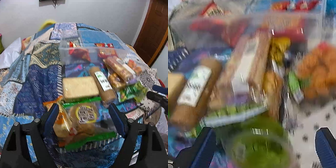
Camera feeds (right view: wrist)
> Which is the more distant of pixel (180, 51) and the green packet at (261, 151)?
pixel (180, 51)
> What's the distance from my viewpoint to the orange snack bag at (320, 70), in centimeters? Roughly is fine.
19 centimeters.
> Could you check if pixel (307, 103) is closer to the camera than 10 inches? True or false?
True
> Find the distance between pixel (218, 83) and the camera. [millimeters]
The camera is 182 millimeters from pixel (218, 83).
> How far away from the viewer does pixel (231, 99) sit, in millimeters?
171 millimeters from the camera.
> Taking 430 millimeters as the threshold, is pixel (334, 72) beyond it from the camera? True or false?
False
